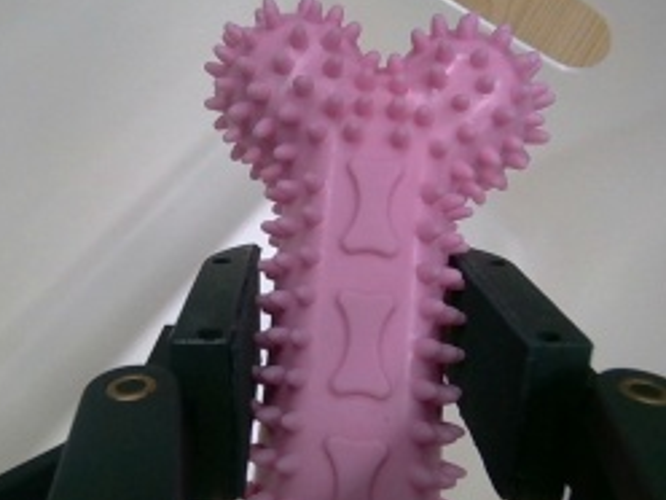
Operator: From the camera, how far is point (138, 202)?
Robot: Depth: 24.6 centimeters.
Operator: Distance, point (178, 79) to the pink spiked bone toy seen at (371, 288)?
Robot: The distance is about 16.6 centimeters.
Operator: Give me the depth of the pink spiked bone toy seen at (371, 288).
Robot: Somewhere near 8.8 centimeters.
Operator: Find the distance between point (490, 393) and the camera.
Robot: About 8.3 centimeters.
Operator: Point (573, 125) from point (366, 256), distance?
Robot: It's about 15.7 centimeters.
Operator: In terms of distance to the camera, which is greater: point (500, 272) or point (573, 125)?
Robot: My answer is point (573, 125).
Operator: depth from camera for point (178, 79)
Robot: 22.2 centimeters or so.
